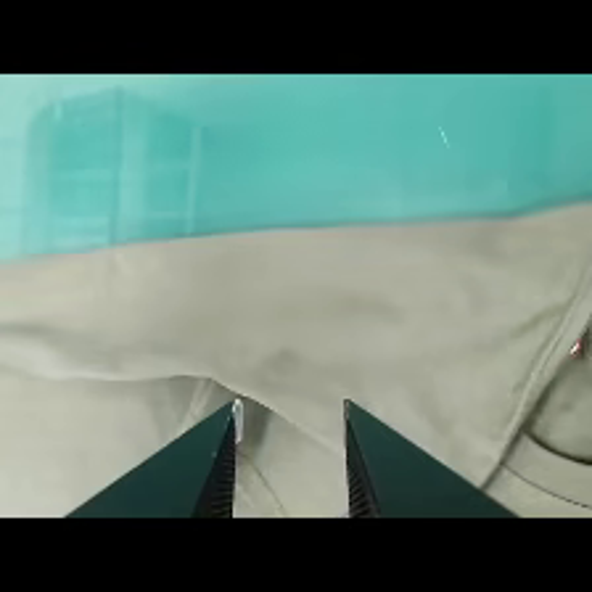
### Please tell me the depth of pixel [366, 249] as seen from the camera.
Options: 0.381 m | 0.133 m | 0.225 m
0.381 m

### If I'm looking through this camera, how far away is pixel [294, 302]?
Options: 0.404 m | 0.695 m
0.404 m

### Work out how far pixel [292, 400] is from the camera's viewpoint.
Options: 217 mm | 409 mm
409 mm

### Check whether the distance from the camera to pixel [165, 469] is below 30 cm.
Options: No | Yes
Yes

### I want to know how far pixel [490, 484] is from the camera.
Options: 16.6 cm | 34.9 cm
34.9 cm

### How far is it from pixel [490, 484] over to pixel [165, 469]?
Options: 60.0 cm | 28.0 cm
28.0 cm

